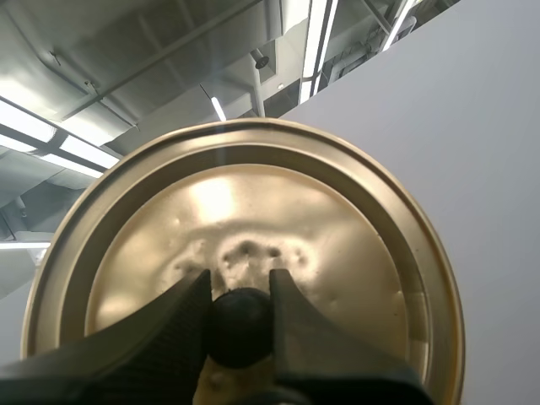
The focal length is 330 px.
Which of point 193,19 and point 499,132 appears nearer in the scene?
point 499,132

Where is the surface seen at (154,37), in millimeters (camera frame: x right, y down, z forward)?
(-518, -703, 1392)

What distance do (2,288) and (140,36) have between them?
5.940 ft

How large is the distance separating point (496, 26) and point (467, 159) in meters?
0.177

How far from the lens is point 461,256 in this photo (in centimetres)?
33.4

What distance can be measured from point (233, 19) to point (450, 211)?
1495 millimetres

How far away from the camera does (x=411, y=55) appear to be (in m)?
0.389

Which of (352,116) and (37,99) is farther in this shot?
(37,99)

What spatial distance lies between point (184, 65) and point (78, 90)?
495 mm

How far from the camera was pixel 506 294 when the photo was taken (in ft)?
1.059

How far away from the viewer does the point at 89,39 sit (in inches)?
49.15

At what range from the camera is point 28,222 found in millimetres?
2142

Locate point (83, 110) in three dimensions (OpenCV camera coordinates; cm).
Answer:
(-91.8, -43.3, 154.8)

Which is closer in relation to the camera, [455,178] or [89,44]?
[455,178]

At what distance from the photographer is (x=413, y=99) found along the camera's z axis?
0.375 metres

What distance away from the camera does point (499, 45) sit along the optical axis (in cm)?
38.1

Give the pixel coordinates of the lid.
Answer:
(253,203)

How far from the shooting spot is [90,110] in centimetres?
157.4
